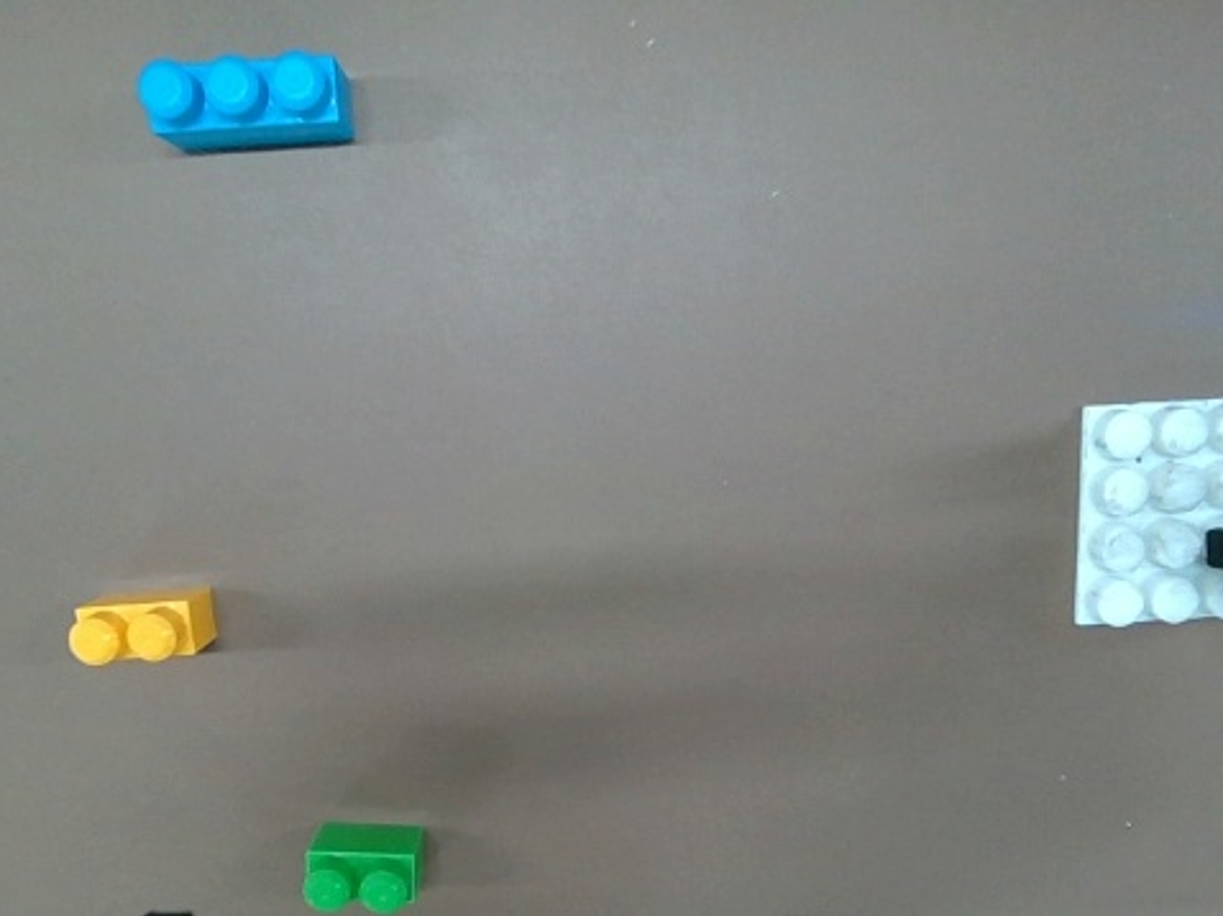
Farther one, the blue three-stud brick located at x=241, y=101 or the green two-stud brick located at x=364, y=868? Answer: The green two-stud brick
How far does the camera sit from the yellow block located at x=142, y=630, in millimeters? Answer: ~526 mm
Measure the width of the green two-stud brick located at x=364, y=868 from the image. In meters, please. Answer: ~0.065 m
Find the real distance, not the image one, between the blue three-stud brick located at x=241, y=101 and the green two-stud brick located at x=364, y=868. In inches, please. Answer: ~16.1 in
